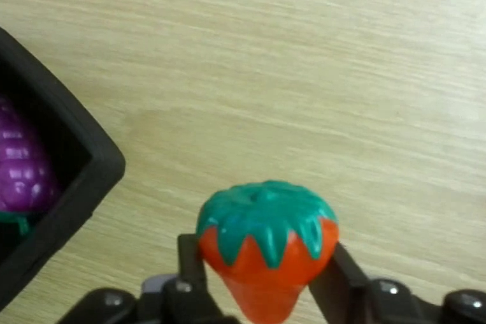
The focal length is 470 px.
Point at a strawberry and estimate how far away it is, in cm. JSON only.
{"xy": [269, 273], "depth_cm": 14.1}
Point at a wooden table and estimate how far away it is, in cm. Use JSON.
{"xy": [309, 73], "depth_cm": 27.9}
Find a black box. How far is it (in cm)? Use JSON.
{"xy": [41, 93], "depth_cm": 23.9}
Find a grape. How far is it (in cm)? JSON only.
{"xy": [13, 159], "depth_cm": 25.8}
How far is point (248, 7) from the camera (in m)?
0.281
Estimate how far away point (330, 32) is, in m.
0.277
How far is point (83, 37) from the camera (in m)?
0.292
